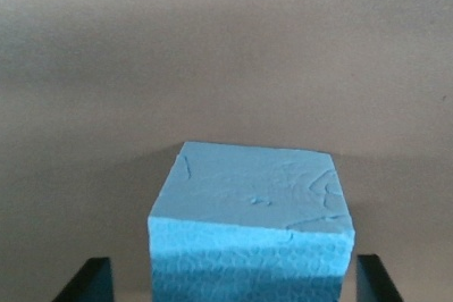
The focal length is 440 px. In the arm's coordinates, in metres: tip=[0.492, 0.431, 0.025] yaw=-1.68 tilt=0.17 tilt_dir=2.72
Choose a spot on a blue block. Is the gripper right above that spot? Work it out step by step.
Blue block: at (250, 253)
Where the gripper would land: (235, 267)
Gap right in the picture ≈ 0.007 m
Gap up in the picture ≈ 0.024 m
Picture right, in the arm's axes = (cos(yaw), sin(yaw)) = (cos(-1.68), sin(-1.68)) = (-0.109, -0.994)
Picture up, in the arm's axes = (-sin(yaw), cos(yaw)) = (0.994, -0.109)
Move = gap right × picture right + gap up × picture up = 0.007 × (-0.109, -0.994) + 0.024 × (0.994, -0.109) = (0.023, -0.010) m
New position = tip + move = (0.492, 0.431) + (0.023, -0.010) = (0.515, 0.421) m
Length of the move = √(0.023² + (-0.010)²) = 0.025 m
Lined up (within 0.02 m)? 0.025 ≥ 0.02, so no
